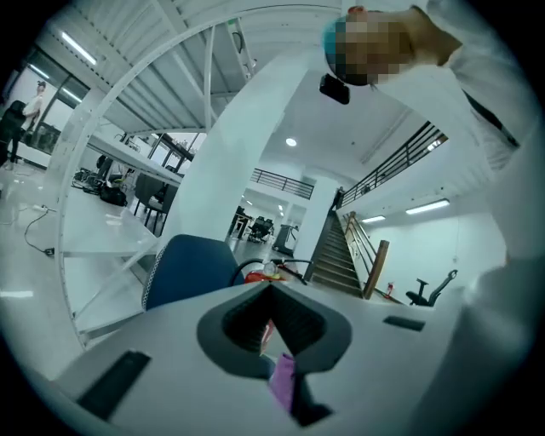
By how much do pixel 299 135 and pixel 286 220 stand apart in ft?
12.672

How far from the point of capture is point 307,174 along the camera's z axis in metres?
6.026

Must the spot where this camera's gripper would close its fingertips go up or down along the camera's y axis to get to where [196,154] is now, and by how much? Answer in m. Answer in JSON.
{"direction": "up", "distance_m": 0.354}

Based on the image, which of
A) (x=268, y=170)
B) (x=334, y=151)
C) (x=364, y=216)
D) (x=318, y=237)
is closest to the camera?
(x=318, y=237)

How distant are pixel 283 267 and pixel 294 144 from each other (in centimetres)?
639.2

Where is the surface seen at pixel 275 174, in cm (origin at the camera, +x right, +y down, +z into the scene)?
(22.2, -216.3, 621.9)

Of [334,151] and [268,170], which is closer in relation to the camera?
[334,151]

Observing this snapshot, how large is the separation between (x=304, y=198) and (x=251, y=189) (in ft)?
8.565

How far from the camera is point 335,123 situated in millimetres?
3792

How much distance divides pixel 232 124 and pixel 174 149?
6.388 m

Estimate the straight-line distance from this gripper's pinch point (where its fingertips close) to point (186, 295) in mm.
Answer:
453

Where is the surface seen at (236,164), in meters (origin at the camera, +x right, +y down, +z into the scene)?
(-0.173, -0.263, 0.602)

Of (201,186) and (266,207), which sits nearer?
(201,186)

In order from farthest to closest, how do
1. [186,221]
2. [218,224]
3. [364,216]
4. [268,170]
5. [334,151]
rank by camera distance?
[268,170], [334,151], [364,216], [218,224], [186,221]

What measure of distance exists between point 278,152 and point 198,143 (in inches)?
156.44

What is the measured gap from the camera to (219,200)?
58.0 centimetres

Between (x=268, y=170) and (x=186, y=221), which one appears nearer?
(x=186, y=221)

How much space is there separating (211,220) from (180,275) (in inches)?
11.06

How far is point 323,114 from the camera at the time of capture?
3652mm

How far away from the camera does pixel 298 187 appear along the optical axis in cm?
604.5

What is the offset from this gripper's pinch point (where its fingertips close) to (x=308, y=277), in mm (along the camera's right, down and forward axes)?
(668, 1025, 2022)

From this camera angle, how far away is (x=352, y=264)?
8.961 feet

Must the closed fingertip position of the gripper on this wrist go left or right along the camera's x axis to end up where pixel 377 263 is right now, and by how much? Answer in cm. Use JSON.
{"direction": "right", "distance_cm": 206.4}

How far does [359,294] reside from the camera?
2023 mm

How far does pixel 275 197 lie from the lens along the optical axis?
239.04 inches

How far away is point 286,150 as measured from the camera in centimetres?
605.9

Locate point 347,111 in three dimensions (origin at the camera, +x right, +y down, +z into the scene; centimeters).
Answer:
(250.1, -347.7, 314.3)
